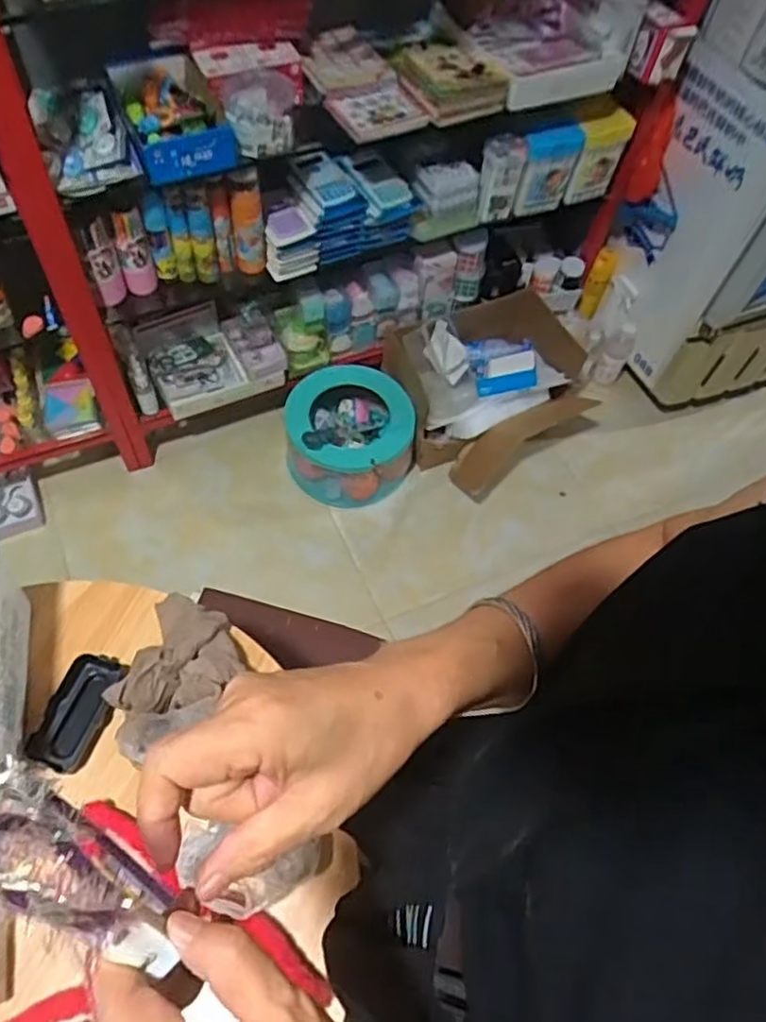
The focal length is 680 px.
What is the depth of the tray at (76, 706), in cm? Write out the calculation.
Edges: (108, 656), (46, 767)
Physical size ≈ 12.3 cm
Size in pixels = √((108 − 46)² + (767 − 656)²) = 127 px
Distance = focal length × physical size ÷ size in pixels = 680 × 12.3 ÷ 127 = 65.9 cm
